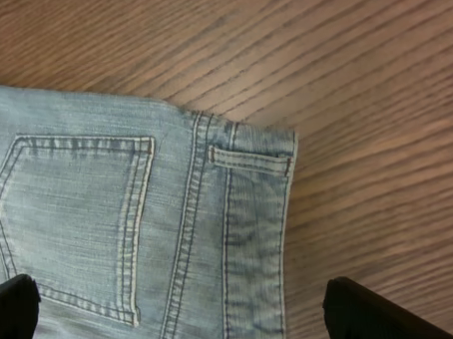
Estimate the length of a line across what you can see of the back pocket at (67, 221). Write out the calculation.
Actual span ~ 13.1 cm
Endpoints: (60, 302), (75, 137)
Span in the image = sqrt((75 - 60)**2 + (302 - 137)**2) = 166 px
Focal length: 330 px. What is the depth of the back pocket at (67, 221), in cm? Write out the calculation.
Distance = focal length * actual span / span in the image = 330 * 13.1 / 166 = 26.0 cm
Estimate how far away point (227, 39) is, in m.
0.220
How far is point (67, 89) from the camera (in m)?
0.244
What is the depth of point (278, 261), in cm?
22.2
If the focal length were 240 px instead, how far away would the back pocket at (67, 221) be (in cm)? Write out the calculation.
Distance = focal length * actual span / span in the image = 240 * 13.1 / 166 = 18.9 cm
